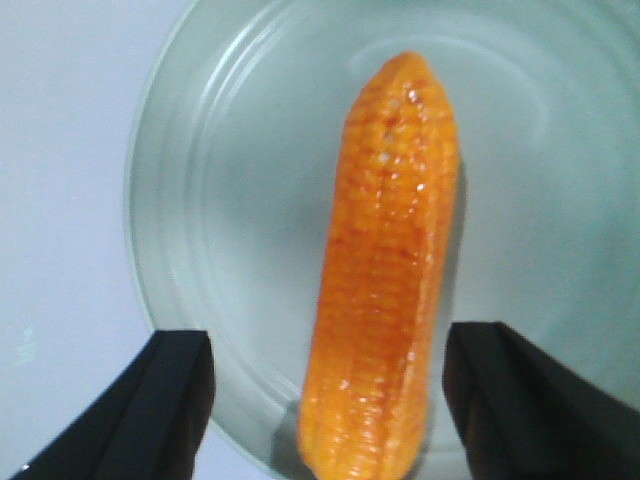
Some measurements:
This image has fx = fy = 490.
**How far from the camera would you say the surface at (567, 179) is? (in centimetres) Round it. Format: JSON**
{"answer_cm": 15}

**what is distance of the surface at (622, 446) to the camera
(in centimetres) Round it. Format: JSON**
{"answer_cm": 7}

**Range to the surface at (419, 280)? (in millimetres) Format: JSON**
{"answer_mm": 139}

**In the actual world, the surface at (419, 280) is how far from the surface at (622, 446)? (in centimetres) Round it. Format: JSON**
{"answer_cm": 7}

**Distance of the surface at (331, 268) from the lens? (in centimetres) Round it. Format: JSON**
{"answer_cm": 15}

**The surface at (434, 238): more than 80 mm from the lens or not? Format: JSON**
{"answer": true}

